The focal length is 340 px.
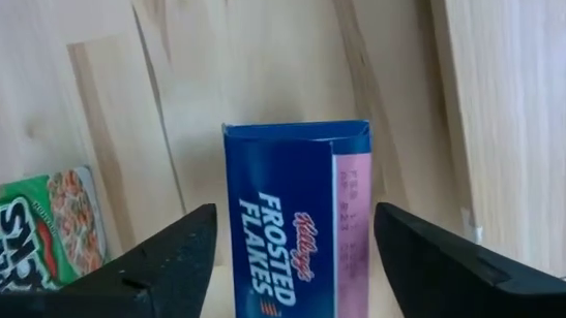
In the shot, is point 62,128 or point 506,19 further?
point 62,128

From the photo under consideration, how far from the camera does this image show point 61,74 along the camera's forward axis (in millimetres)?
199

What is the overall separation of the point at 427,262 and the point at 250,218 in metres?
0.045

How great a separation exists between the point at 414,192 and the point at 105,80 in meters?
0.207

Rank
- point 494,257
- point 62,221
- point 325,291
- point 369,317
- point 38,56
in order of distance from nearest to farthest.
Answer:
point 494,257 → point 325,291 → point 62,221 → point 38,56 → point 369,317

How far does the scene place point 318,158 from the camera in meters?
0.090

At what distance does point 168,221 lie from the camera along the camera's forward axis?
0.211m

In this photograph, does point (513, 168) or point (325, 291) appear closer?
point (325, 291)

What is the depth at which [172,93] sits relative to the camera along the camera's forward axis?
0.205 meters

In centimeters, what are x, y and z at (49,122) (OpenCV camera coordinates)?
(-14.2, -2.2, 20.0)

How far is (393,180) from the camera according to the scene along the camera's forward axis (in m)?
0.221

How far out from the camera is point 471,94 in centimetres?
17.6

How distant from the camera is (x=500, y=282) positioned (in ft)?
0.201

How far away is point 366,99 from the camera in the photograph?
8.49 inches

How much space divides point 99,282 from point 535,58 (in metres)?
0.215

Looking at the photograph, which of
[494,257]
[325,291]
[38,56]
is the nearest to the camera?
[494,257]

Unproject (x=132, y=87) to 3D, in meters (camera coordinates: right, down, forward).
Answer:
(-0.091, -0.044, 0.203)

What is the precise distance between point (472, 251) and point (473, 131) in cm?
12.4

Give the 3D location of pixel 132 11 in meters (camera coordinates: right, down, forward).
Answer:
(-0.090, -0.088, 0.200)

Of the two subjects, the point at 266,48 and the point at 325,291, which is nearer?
the point at 325,291

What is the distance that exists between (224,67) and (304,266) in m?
0.149

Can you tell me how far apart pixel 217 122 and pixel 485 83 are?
149mm

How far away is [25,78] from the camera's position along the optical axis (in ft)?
0.647
